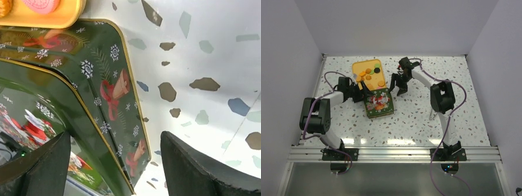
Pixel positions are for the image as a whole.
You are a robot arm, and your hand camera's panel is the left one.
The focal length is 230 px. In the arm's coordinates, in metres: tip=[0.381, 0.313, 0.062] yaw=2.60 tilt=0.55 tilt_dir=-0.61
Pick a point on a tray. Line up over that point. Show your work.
Tray: pixel (66, 6)
Going straight down, the gripper lands at: (151, 88)
Offset right in the picture: about -0.070 m
Offset up in the picture: about 0.052 m
Picture right, in the arm's axes = (cos(yaw), sin(yaw)) = (cos(2.60), sin(2.60)) = (-0.857, 0.516)
Picture up, in the arm's axes = (-sin(yaw), cos(yaw)) = (-0.516, -0.857)
Move = offset right * picture right + offset up * picture up = -0.070 * (-0.857, 0.516) + 0.052 * (-0.516, -0.857) = (0.033, -0.081) m
Target = tip + move = (0.381, 0.313) + (0.033, -0.081) = (0.414, 0.232) m
Length of the move = sqrt(0.033^2 + (-0.081)^2) = 0.087 m
Already lined up (within 0.02 m)? 0.087 >= 0.02, so no
